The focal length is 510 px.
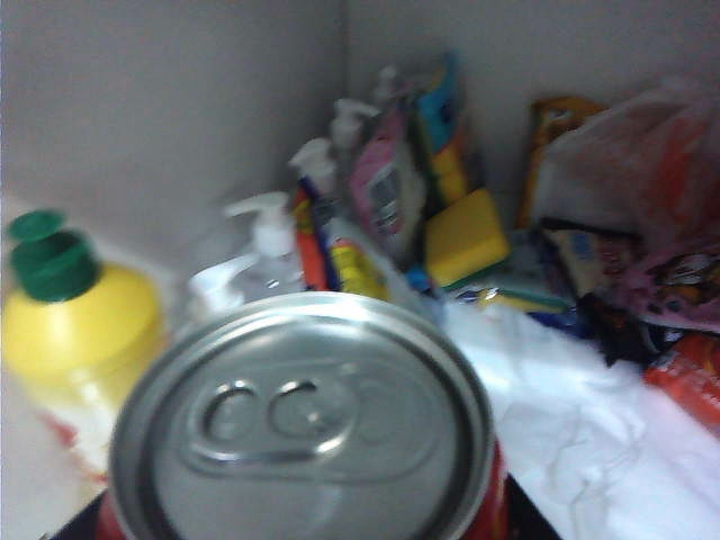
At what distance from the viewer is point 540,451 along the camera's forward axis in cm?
35.9

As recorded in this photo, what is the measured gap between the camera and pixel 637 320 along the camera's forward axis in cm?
40.7

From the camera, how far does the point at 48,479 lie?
0.834 ft

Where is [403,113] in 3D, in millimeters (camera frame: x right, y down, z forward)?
(34, -144, 475)

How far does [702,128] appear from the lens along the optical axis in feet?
1.512

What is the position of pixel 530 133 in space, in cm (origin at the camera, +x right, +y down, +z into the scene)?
(17.5, -14.4, 54.8)

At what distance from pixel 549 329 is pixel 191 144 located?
30.6 cm

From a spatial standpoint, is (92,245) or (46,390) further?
(92,245)

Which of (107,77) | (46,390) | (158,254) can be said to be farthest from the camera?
(158,254)

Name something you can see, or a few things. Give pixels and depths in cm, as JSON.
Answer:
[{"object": "yellow bottle", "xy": [78, 326], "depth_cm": 18.1}, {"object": "yellow sponge", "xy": [467, 236], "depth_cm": 45.1}]

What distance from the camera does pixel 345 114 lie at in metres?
0.473

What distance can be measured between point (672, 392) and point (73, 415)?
0.380 meters

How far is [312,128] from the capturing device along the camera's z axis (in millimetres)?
490

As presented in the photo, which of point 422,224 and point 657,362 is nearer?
point 657,362

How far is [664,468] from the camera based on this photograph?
1.105 ft

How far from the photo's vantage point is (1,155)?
0.190 metres

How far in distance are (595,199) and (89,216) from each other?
438mm

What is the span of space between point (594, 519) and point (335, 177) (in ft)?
0.986
